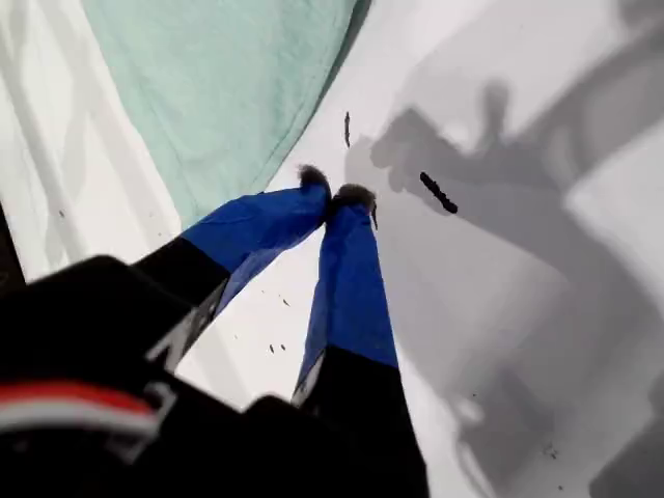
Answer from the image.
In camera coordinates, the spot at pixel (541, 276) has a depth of 130 mm.
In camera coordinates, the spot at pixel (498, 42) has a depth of 123 mm.
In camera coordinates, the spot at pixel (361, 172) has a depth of 164 mm.
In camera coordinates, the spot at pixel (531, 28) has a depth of 117 mm.
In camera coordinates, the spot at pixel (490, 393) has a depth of 151 mm.
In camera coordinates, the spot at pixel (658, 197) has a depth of 107 mm.
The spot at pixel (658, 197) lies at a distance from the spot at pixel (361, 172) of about 83 mm.
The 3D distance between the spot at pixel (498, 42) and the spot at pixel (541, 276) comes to 59 mm.
